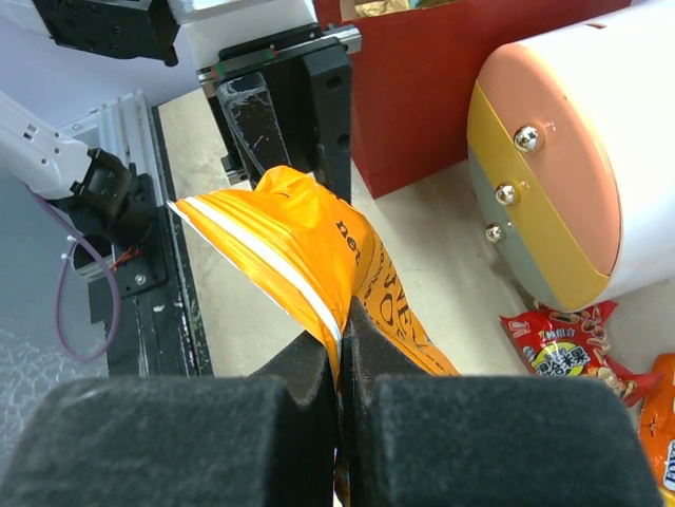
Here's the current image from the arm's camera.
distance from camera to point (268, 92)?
Approximately 7.2 inches
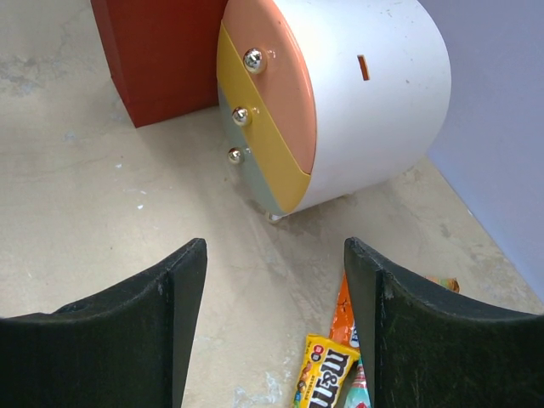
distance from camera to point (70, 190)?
Approximately 17.0 inches
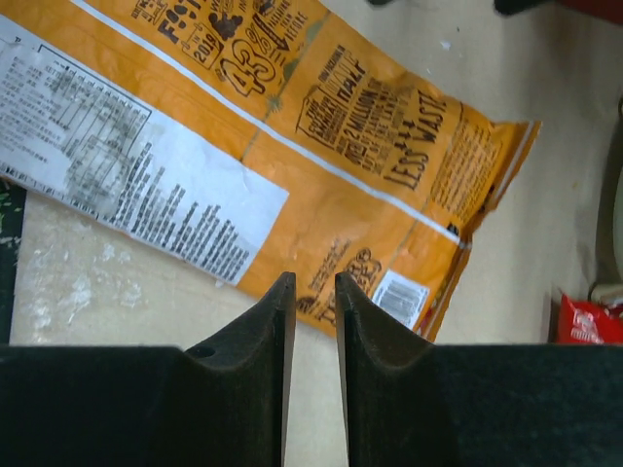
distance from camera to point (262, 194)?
Approximately 7.4 inches
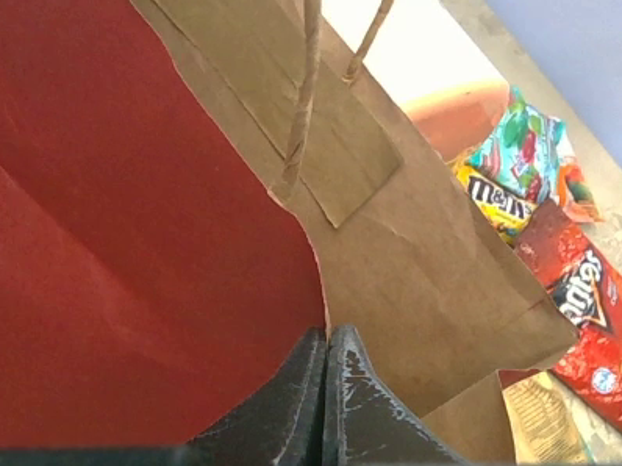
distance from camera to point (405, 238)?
Approximately 7.6 inches
